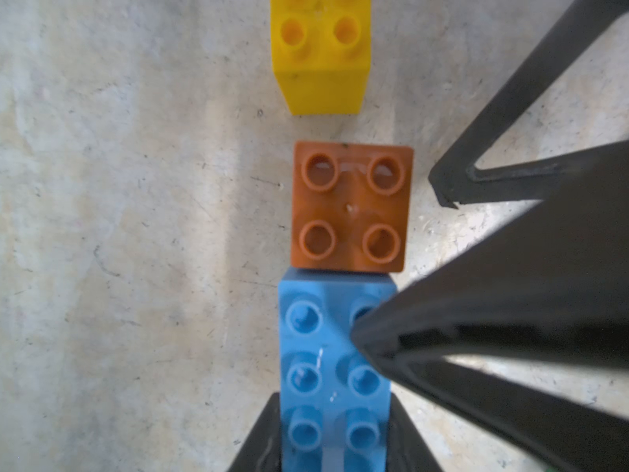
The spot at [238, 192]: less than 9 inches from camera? yep
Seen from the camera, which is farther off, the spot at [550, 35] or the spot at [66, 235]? spot at [66, 235]
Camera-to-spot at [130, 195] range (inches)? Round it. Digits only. 5
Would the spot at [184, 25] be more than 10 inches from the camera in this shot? nope
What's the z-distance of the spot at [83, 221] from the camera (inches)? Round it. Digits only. 5
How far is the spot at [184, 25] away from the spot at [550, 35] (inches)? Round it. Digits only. 5
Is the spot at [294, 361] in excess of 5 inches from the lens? nope
